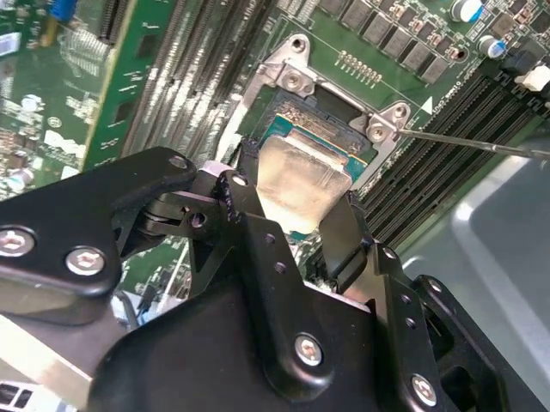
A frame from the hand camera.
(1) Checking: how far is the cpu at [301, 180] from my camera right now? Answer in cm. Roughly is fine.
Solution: About 15 cm.
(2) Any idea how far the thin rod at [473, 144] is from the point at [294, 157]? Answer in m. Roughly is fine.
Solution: About 0.07 m.
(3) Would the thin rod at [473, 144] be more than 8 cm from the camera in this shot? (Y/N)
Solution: Y.
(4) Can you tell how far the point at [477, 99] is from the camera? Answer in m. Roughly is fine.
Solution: About 0.15 m.
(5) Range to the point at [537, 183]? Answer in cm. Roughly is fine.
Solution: About 16 cm.
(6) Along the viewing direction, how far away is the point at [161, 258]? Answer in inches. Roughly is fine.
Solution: About 8 in.
